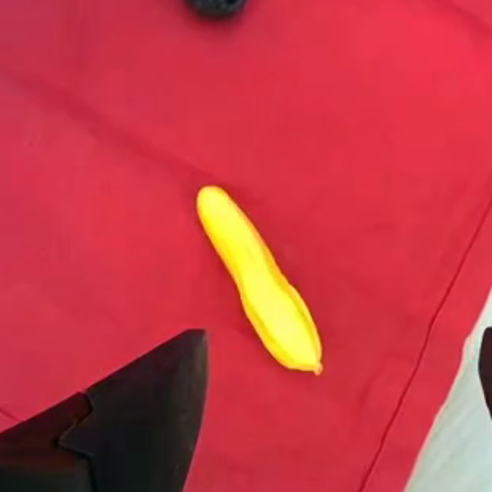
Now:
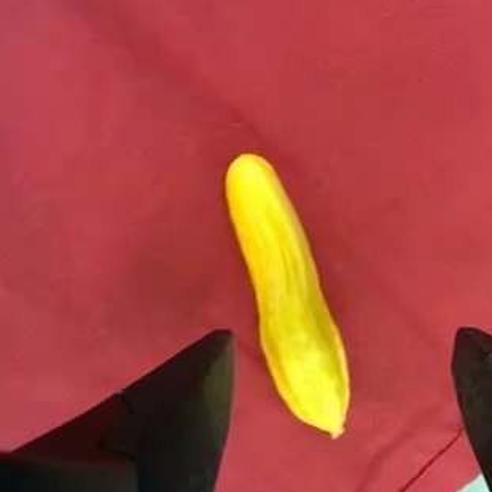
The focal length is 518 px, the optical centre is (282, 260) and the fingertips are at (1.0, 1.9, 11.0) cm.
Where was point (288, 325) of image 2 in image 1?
[260, 294]
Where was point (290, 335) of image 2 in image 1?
[263, 302]
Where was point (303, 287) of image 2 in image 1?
[264, 265]
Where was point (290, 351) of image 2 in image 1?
[266, 314]
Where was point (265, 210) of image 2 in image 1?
[226, 220]
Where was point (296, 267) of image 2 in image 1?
[256, 253]
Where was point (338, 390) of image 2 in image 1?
[310, 338]
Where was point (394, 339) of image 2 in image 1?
[343, 297]
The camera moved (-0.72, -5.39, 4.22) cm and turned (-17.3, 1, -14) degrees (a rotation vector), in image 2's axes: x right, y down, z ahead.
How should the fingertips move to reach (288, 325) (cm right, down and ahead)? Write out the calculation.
Same point in image 1: (260, 294)
Lens distortion: small
Without the rotation = (260, 294) rotated by (17.3, -1, 14) degrees = (262, 129)
Parallax in y = 129 - 325 = -196 px
Pixels from centre = 129 - 260 = -131 px
Depth = (focal length * move down - pixels from centre * move ahead) / parallax = (518 * (-5.39) - (-131) * 4.22) / (-196) = (-2792.02 - (-552.82)) / (-196) = -2239.2 / (-196) = 11.4 cm
Right of the camera = (x - centre x) * depth / focal length = (288 - 282) * 11.4 / 518 = 0.1 cm
Down from the camera = (y - centre y) * depth / focal length = (325 - 260) * 11.4 / 518 = 1.4 cm
From the fingertips = (right, down, depth) - fingertips = (0.1, 1.4, 11.4) - (1.0, 1.9, 11.0) = (-0.9, -0.5, 0.4) cm
Between the fingers? maybe
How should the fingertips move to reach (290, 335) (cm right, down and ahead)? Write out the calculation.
Same point in image 1: (263, 302)
Lens distortion: small
Without the rotation = (263, 302) rotated by (17.3, -1, 14) degrees = (263, 138)
Parallax in y = 138 - 335 = -197 px
Pixels from centre = 138 - 260 = -122 px
Depth = (focal length * move down - pixels from centre * move ahead) / parallax = (518 * (-5.39) - (-122) * 4.22) / (-197) = (-2792.02 - (-514.84)) / (-197) = -2277.18 / (-197) = 11.6 cm
Right of the camera = (x - centre x) * depth / focal length = (290 - 282) * 11.6 / 518 = 0.2 cm
Down from the camera = (y - centre y) * depth / focal length = (335 - 260) * 11.6 / 518 = 1.7 cm
From the fingertips = (right, down, depth) - fingertips = (0.2, 1.7, 11.6) - (1.0, 1.9, 11.0) = (-0.8, -0.2, 0.6) cm
Between the fingers? maybe
